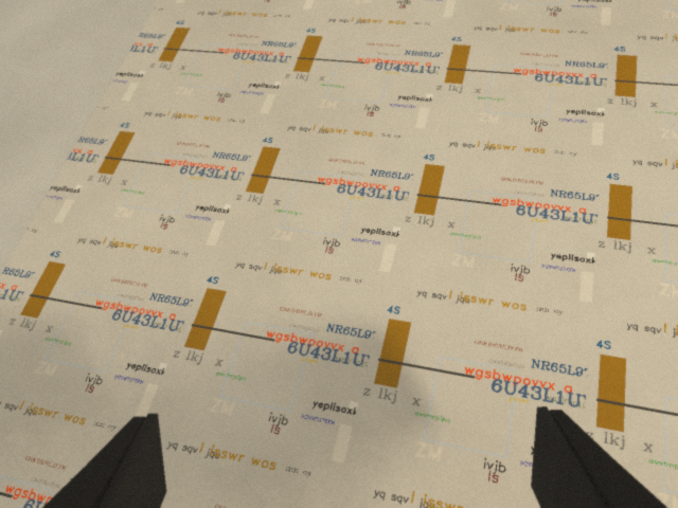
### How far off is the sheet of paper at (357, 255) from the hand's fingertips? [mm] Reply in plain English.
Estimated at 69 mm.

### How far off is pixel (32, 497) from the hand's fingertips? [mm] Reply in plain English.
Estimated at 87 mm.

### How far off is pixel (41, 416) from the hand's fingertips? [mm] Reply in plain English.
Estimated at 91 mm.

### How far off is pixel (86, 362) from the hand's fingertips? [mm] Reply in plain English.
Estimated at 88 mm.

